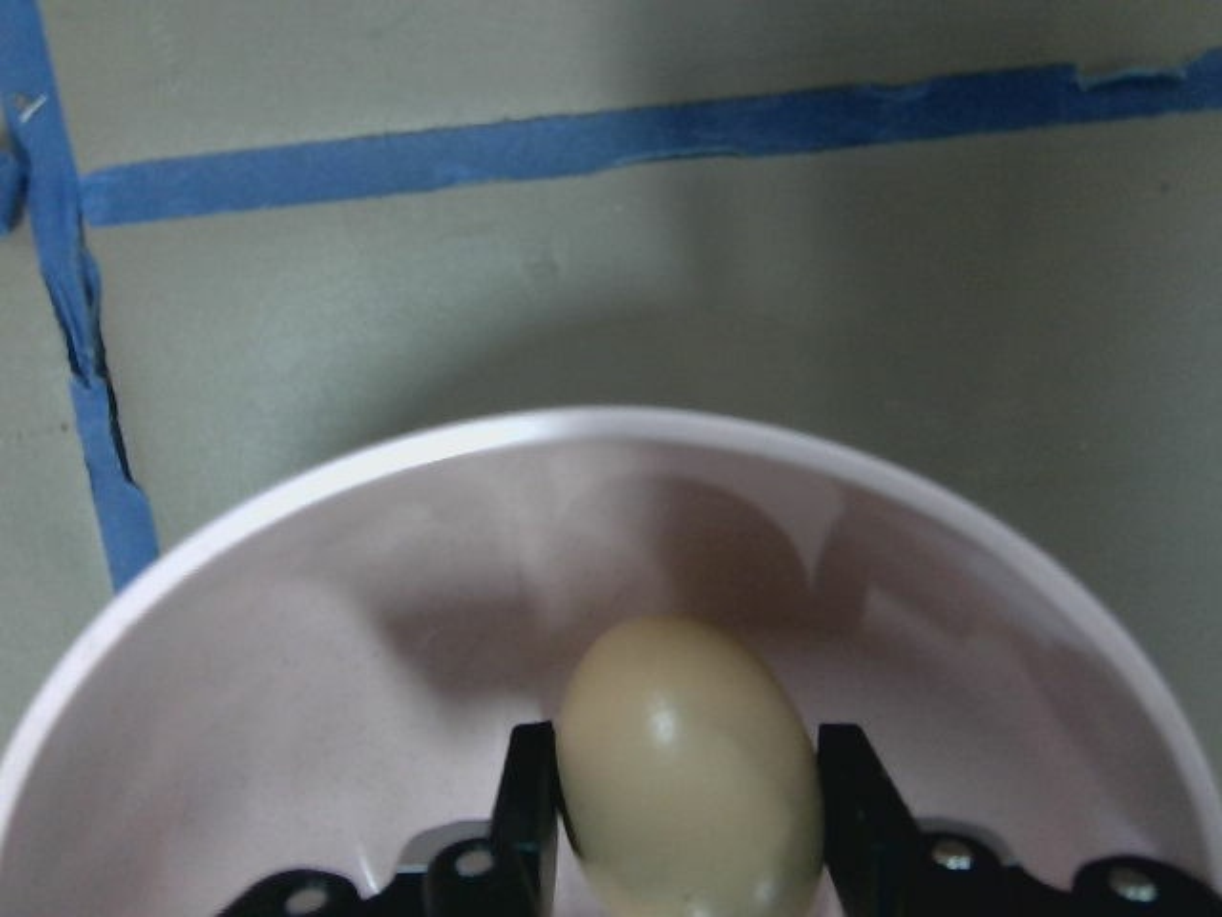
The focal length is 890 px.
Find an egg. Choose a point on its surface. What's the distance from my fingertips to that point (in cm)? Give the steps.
Where the fingertips would meet: at (684, 779), depth ~ 16.0 cm
Egg: at (684, 755), depth ~ 13.1 cm
Ahead = object depth - fingertip depth = 13.1 - 16.0 = -2.9 cm
Right of the fingertips ~ -0.2 cm
Down from the fingertips ~ -1.4 cm
Straight-line distance = sqrt(ahead**2 + right**2 + down**2) = sqrt((-2.9)**2 + (-0.2)**2 + (-1.4)**2) = 3.2 cm
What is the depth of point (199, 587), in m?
0.161
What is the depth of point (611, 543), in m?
0.161
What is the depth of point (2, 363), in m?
0.156
